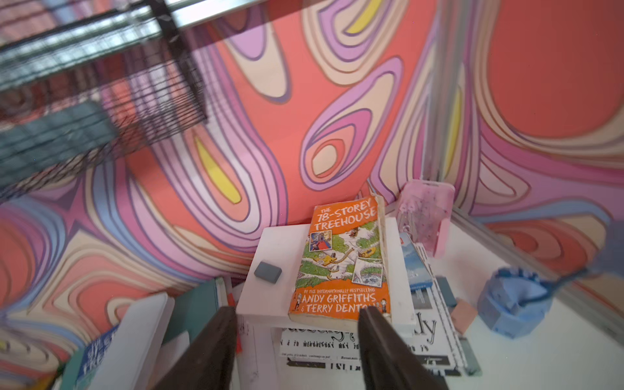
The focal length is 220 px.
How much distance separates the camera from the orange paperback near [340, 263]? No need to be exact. 33 cm.
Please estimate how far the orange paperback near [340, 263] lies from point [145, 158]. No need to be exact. 34 cm.
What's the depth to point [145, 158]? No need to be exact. 34 cm.
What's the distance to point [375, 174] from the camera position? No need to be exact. 51 cm.
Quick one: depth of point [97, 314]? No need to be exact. 45 cm.
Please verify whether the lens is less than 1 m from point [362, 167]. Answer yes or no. Yes.
